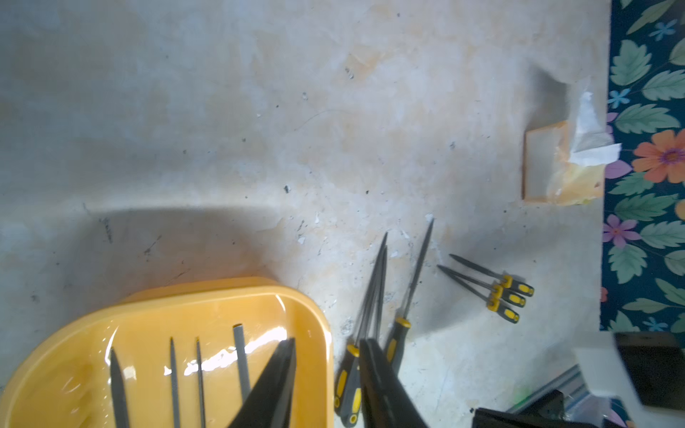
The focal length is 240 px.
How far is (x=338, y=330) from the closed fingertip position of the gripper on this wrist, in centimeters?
16.2

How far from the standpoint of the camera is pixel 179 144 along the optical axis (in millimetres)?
185

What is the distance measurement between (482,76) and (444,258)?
0.754ft

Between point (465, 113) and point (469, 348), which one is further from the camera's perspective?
point (469, 348)

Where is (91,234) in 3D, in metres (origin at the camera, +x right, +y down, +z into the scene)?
(-0.170, 0.013, 0.166)

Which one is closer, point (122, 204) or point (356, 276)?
point (122, 204)

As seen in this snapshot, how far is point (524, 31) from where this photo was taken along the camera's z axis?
347 mm

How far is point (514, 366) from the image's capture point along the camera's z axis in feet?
1.222

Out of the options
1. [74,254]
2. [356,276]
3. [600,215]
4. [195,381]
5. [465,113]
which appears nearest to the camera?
[74,254]

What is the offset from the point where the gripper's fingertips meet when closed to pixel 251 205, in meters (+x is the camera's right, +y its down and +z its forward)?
(-0.072, -0.057, 0.112)

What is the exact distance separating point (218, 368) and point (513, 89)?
0.479 meters

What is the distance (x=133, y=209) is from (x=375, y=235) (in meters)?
0.210

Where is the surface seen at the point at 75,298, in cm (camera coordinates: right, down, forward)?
(-17.8, 5.4, 16.4)

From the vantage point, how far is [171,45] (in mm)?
180

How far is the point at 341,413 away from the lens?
0.785 ft

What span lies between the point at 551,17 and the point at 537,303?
42.6cm

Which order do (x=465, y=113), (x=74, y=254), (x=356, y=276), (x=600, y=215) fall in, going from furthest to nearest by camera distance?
(x=600, y=215) > (x=465, y=113) > (x=356, y=276) > (x=74, y=254)

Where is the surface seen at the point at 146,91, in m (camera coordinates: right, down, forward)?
(-0.138, -0.085, 0.175)

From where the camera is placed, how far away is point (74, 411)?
153 mm

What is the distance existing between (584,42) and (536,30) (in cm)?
14.9

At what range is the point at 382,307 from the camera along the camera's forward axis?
266 mm

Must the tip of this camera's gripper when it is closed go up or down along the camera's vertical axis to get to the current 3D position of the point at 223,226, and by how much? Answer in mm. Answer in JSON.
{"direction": "up", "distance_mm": 41}

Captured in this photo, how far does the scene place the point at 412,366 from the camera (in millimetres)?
288

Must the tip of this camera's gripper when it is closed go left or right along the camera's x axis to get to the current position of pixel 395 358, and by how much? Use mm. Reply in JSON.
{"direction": "right", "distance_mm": 67}

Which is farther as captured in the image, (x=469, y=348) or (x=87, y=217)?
(x=469, y=348)

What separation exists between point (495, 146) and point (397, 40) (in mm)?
190

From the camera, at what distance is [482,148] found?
1.050 feet
